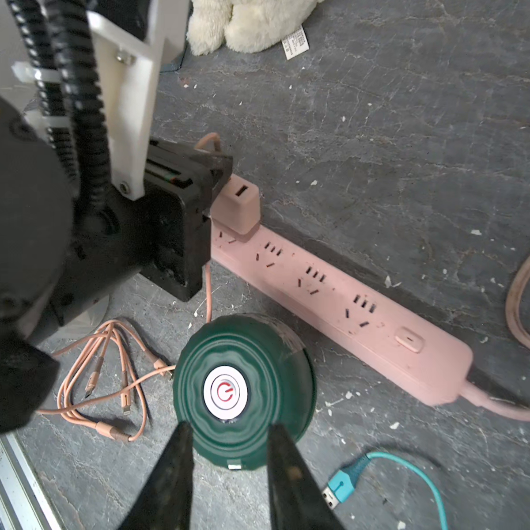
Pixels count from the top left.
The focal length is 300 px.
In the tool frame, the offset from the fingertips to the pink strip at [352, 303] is 8.6 centimetres right, 3.3 centimetres down and 12.2 centimetres forward.
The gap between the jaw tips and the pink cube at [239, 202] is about 16.6 centimetres.
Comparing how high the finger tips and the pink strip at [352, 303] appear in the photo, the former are lower.
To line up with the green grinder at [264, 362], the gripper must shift right.
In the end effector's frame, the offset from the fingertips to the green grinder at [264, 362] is 1.6 centimetres right, 2.8 centimetres down and 5.9 centimetres forward.
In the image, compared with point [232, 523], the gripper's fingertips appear higher.
